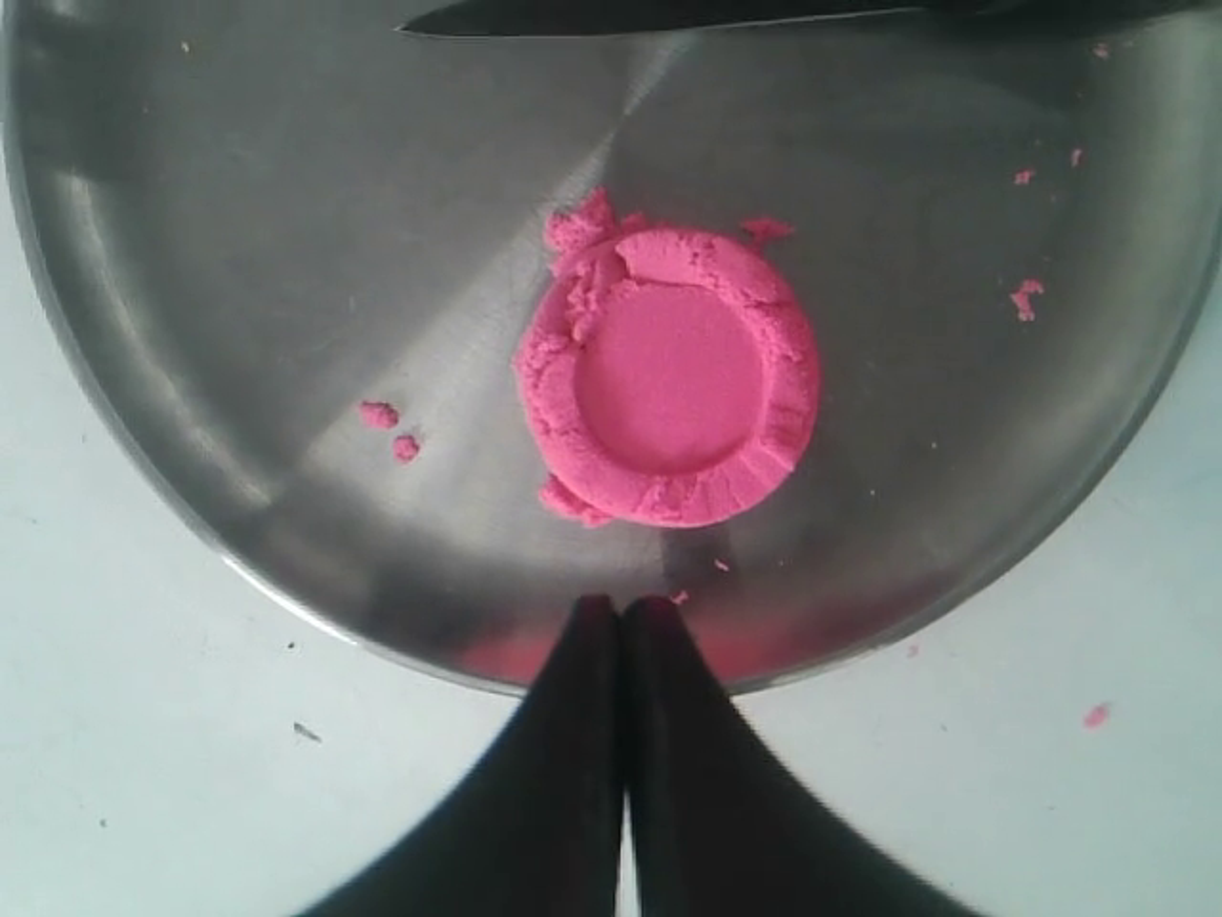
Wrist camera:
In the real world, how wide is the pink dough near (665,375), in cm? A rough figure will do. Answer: 6cm
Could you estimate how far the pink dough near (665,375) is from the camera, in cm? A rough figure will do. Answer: 19cm
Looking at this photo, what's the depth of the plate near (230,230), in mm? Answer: 216mm
